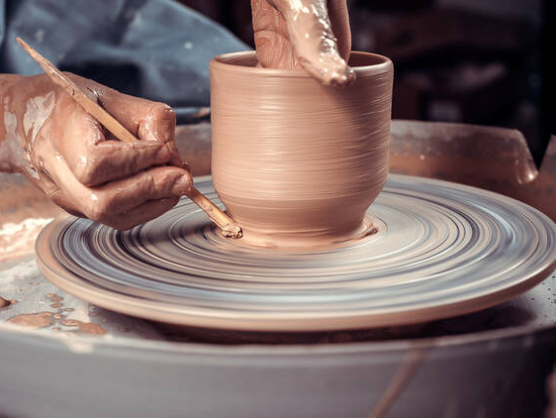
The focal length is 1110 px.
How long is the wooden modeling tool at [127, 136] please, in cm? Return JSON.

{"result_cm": 17.0}

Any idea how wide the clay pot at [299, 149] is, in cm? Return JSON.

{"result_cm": 10.5}

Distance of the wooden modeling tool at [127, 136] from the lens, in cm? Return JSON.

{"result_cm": 63.7}

